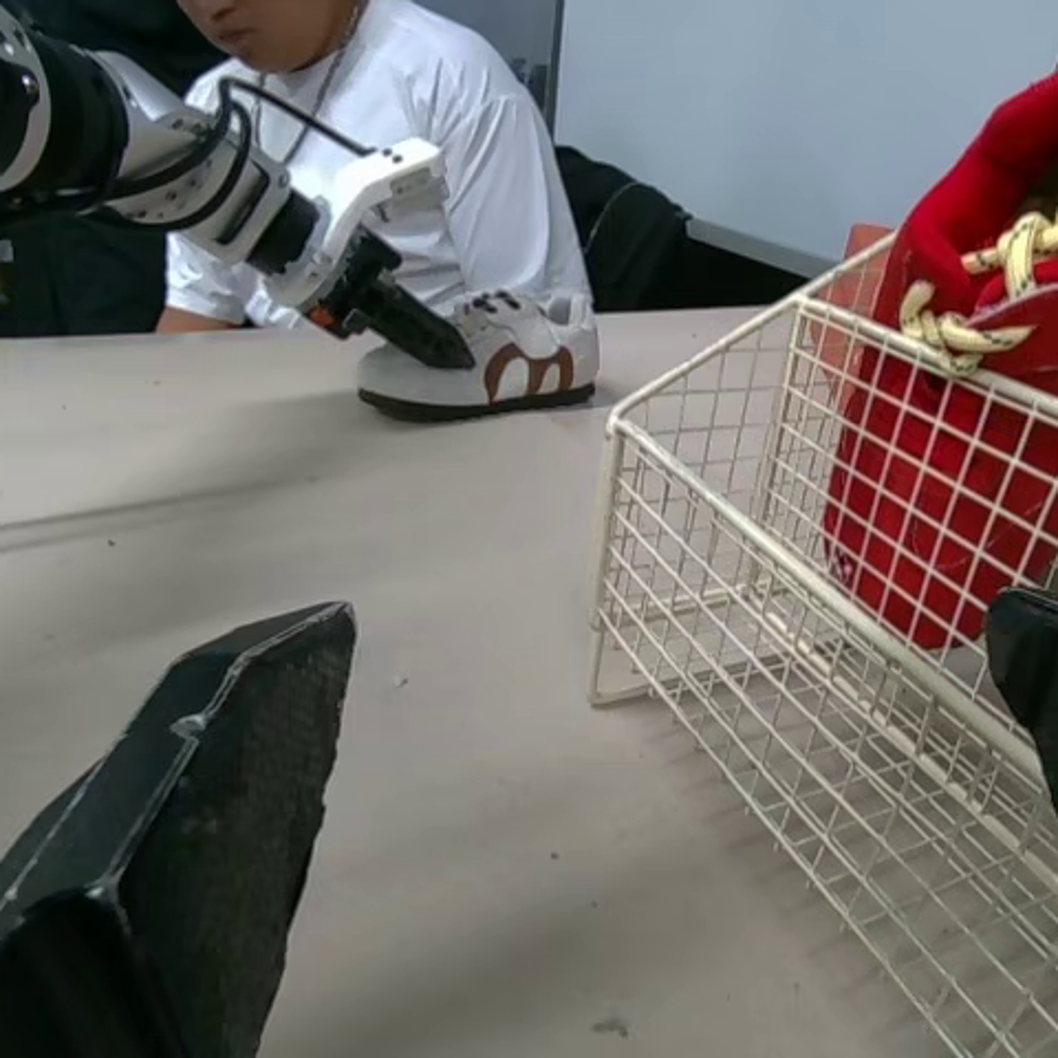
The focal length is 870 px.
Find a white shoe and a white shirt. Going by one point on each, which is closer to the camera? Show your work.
White shoe: pixel (538, 353), depth ≈ 51.3 cm
White shirt: pixel (419, 76), depth ≈ 86.3 cm
Compare the depths: 51.3 < 86.3
Closer: white shoe
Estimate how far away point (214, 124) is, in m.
0.381
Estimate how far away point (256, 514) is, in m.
0.385
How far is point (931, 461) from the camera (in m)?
0.231
